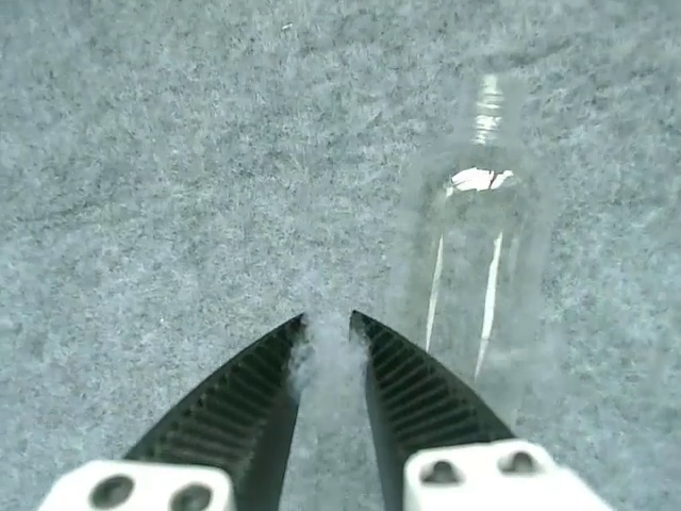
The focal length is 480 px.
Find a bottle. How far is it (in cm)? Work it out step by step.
Pixel: (474, 234)
Edges: (396, 247), (546, 251)
Span in the image = √((546 - 396)² + (251 - 247)²) = 150 px
Actual span ≈ 4.8 cm
Distance from the camera = focal length · actual span / span in the image = 480 · 4.8 / 150 = 15.4 cm
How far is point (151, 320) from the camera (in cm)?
18.2
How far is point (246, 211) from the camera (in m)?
0.170
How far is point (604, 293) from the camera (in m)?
0.154
